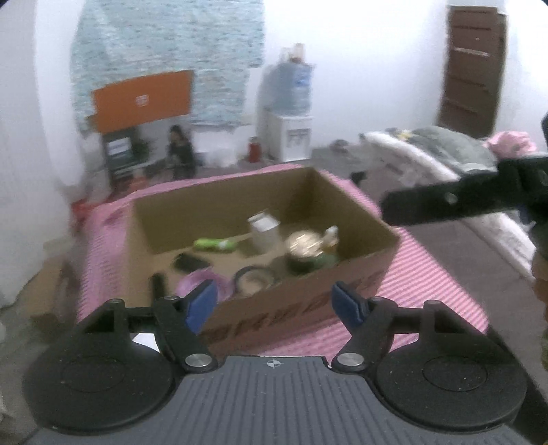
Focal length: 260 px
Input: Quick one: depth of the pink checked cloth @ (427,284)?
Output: Estimated at 14.3 in.
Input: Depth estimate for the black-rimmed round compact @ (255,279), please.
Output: 14.1 in from the camera.
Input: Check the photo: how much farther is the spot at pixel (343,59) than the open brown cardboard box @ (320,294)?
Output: The spot at pixel (343,59) is farther by 57.2 in.
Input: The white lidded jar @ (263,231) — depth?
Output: It's 15.2 in away.
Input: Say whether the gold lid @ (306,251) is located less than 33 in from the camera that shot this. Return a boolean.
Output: true
